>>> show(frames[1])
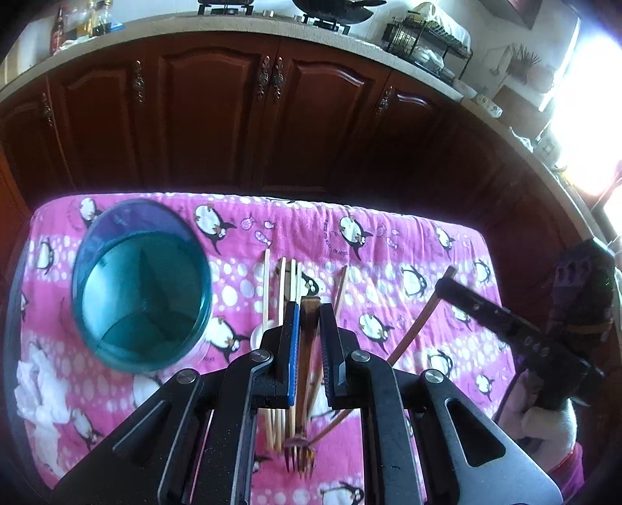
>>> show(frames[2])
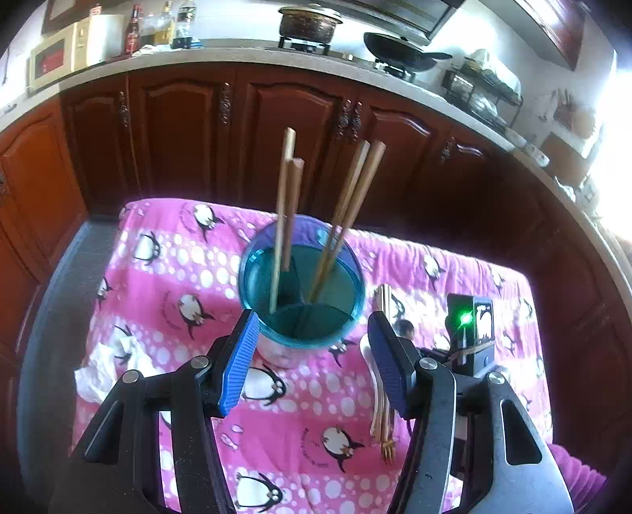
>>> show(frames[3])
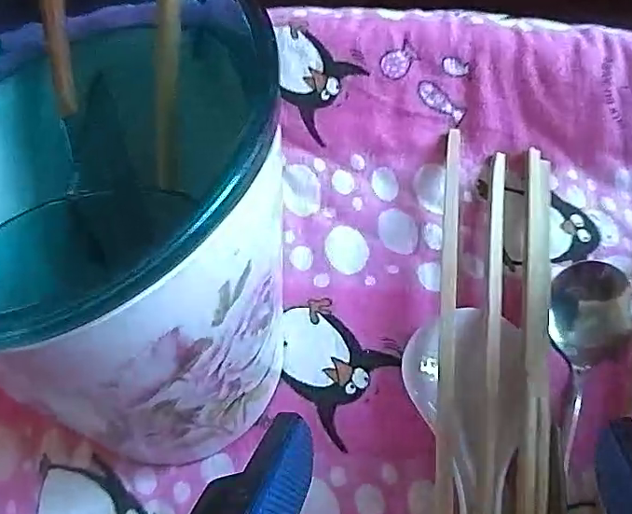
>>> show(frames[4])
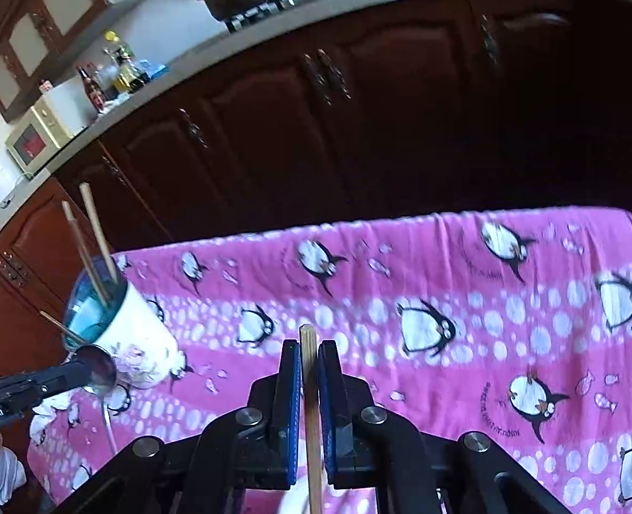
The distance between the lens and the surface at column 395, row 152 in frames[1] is 953mm.
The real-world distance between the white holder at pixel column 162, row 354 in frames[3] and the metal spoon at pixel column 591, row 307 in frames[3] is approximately 162mm.
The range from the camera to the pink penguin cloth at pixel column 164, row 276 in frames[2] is 293mm.
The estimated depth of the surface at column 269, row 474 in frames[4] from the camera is 63mm.
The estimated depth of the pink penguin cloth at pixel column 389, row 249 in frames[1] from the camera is 350mm.
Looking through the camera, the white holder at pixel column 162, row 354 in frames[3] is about 128mm away.
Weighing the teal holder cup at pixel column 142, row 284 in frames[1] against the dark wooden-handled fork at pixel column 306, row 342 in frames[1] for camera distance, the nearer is the dark wooden-handled fork.
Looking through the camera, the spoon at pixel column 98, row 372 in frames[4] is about 200mm away.
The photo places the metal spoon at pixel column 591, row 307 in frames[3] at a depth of 205mm.
